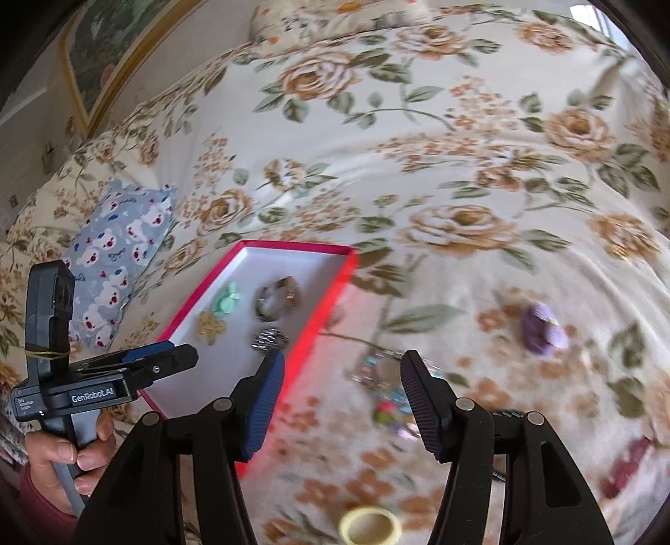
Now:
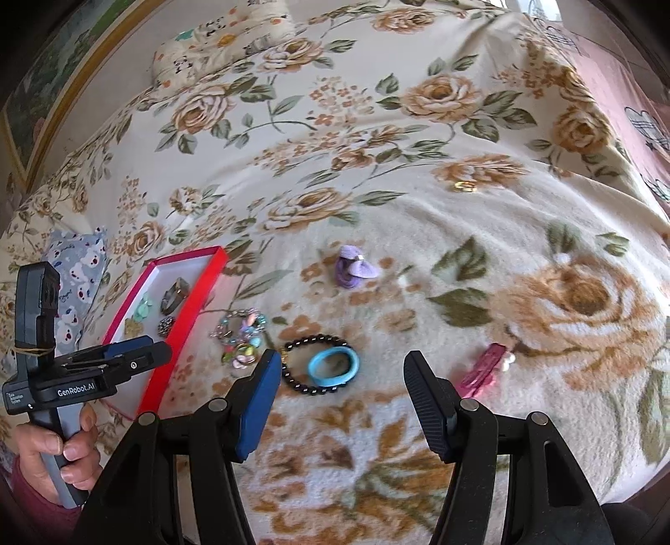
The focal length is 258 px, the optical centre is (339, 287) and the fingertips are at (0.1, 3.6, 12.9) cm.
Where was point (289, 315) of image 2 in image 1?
[469, 374]
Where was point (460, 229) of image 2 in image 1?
[628, 309]
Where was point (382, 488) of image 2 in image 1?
out of view
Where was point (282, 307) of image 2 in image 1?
[458, 361]
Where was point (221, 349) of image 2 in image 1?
[371, 403]
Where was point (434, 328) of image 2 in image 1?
[610, 417]
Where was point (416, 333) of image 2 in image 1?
[599, 421]
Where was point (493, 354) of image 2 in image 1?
[641, 447]
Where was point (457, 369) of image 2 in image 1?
[620, 458]
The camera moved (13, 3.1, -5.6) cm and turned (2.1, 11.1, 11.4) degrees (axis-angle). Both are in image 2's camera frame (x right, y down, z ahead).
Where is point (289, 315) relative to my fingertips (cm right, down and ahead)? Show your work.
In image 1: (469, 374)
Lens distortion: too large to triangulate
Depth by eye ≈ 24.8 cm
Right of the camera = (x - centre x) · depth / focal length = (289 - 339) · 24.8 / 258 = -4.8 cm
Down from the camera = (y - centre y) · depth / focal length = (315 - 287) · 24.8 / 258 = 2.7 cm
Offset = (right, down, depth) - fingertips = (-4.8, 2.7, 24.8) - (0.1, 3.6, 12.9) = (-4.9, -0.9, 11.9) cm
Is that point where the fingertips would close? no
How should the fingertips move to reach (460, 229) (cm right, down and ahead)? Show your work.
In image 1: (628, 309)
Lens distortion: too large to triangulate
Depth by eye ≈ 23.8 cm
Right of the camera ≈ 12.3 cm
Down from the camera ≈ -5.9 cm
Offset = (right, down, depth) - fingertips = (12.3, -5.9, 23.8) - (0.1, 3.6, 12.9) = (12.2, -9.5, 10.9) cm
Is that point where the fingertips would close? no
